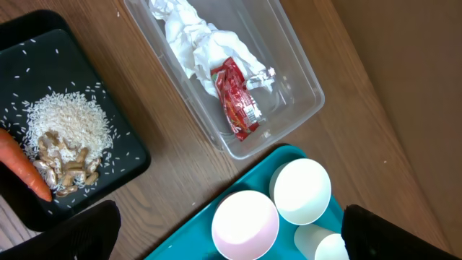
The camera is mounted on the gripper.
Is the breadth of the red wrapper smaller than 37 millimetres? Nope.
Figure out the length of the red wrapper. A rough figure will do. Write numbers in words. One hundred twenty-six millimetres.
